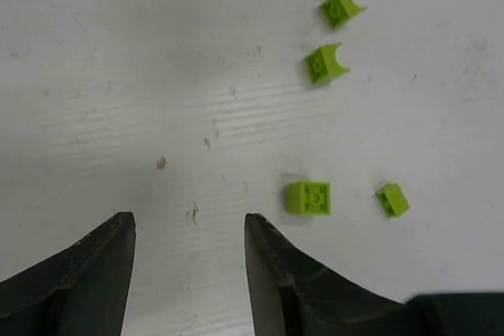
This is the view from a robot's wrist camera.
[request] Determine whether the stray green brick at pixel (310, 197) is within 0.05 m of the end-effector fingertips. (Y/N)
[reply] N
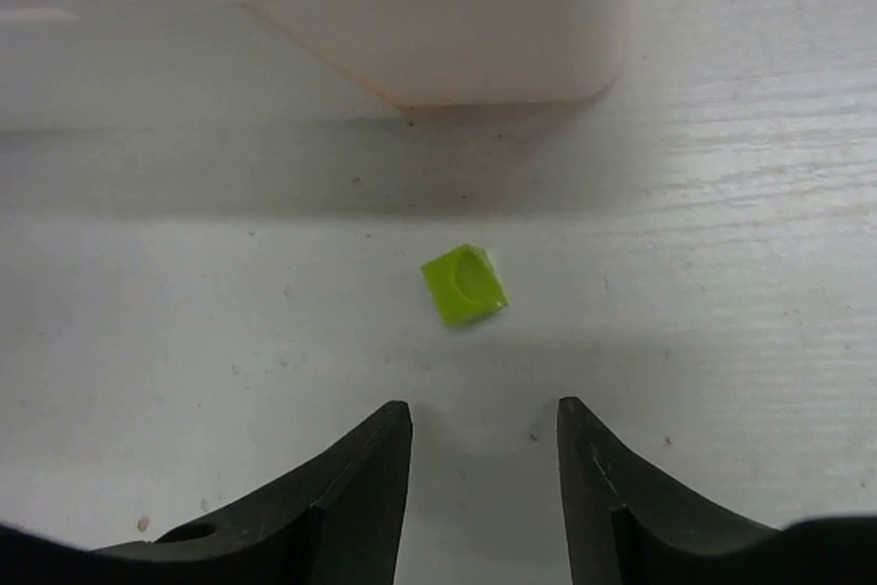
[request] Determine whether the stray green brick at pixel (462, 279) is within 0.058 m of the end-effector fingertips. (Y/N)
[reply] Y
